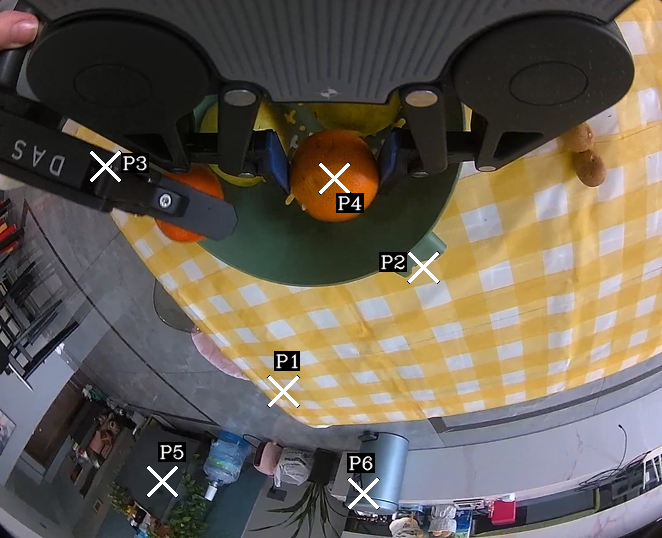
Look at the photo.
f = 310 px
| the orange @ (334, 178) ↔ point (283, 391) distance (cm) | 42.6 |
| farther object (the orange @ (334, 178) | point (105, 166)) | orange @ (334, 178) |
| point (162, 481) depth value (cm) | 187.0 |
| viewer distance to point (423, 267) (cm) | 26.4 |
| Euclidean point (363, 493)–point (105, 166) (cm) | 151.0 |
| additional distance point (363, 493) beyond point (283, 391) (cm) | 64.3 |
